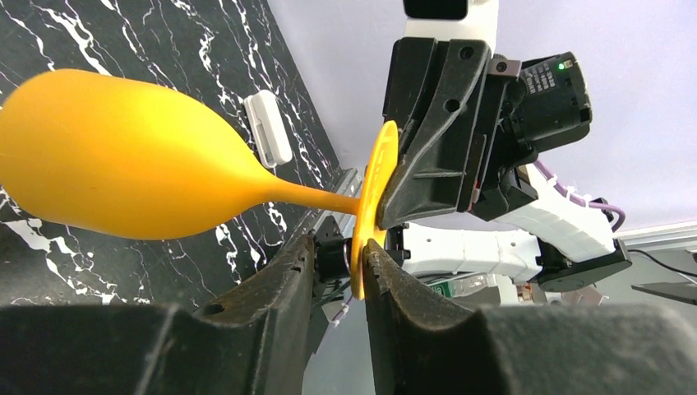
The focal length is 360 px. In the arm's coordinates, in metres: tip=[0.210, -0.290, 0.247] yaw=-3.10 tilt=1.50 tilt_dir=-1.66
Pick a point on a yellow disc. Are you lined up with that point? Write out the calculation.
Yellow disc: at (383, 158)
Spot straight below the gripper: (39, 308)
Offset right in the image ≈ -0.002 m
Offset up in the image ≈ 0.035 m
Image right, in the arm's axes = (cos(yaw), sin(yaw)) = (cos(-3.10), sin(-3.10)) = (-0.999, -0.042)
Image up, in the arm's axes = (-sin(yaw), cos(yaw)) = (0.042, -0.999)
Move = offset right × image right + offset up × image up = -0.002 × (-0.999, -0.042) + 0.035 × (0.042, -0.999) = (0.003, -0.035) m
Target = tip + move = (0.210, -0.290) + (0.003, -0.035) = (0.213, -0.325) m
Distance to move = √(0.003² + (-0.035)²) = 0.035 m
Lined up (within 0.02 m)? 0.035 ≥ 0.02, so no
